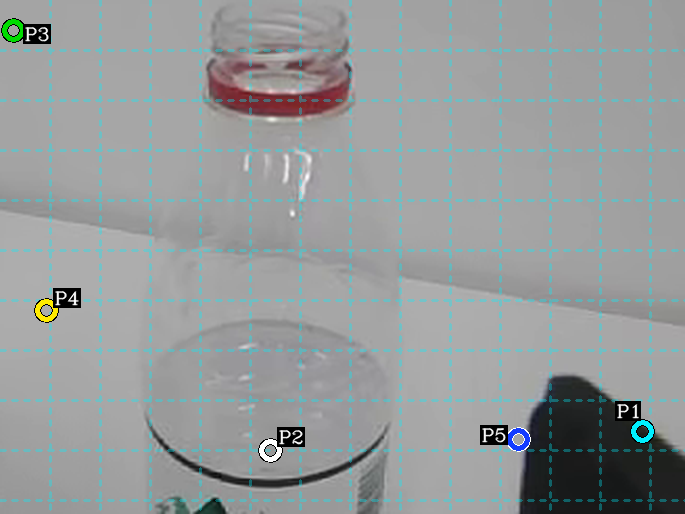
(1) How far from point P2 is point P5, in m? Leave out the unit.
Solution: 0.234
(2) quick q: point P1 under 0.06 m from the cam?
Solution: nope
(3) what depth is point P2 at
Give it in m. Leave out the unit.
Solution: 0.232
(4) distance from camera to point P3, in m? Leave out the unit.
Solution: 0.533
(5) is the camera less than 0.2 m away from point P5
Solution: nope
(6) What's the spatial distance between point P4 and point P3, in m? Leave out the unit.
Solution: 0.154
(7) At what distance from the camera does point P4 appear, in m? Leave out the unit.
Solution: 0.500
